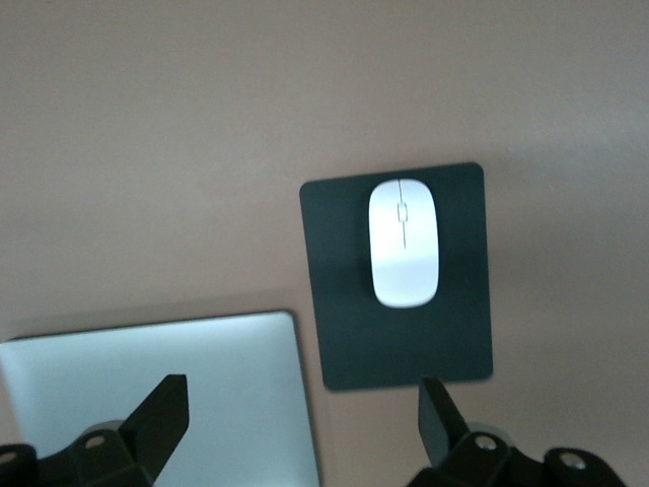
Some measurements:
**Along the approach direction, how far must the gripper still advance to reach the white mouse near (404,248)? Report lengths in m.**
0.181 m

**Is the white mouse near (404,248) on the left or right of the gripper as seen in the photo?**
right

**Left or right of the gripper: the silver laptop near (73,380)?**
left

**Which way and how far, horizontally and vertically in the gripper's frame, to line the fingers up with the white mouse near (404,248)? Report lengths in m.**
0.076 m to the right; 0.046 m up

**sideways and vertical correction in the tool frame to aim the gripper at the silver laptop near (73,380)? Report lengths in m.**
0.248 m to the left; 0.093 m down

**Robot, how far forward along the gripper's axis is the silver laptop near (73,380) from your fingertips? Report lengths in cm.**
22.3 cm

